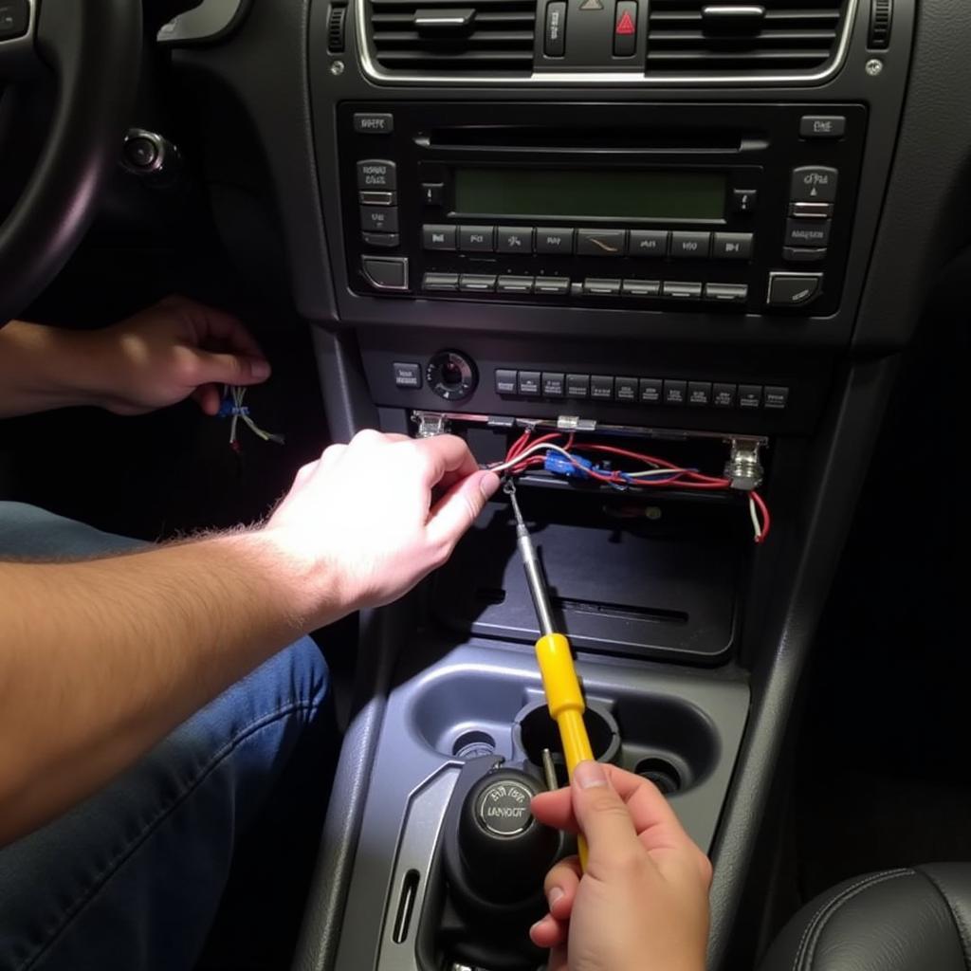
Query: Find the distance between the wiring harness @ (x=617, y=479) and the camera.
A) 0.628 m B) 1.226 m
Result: A
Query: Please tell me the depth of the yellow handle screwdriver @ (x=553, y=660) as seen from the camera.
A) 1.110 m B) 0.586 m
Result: B
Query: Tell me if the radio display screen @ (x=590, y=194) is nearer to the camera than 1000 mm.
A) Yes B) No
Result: A
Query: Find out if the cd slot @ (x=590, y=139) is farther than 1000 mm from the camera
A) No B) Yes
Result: A
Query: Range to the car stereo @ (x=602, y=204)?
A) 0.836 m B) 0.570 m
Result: B
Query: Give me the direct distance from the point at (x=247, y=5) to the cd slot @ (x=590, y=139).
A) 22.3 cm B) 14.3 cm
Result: B
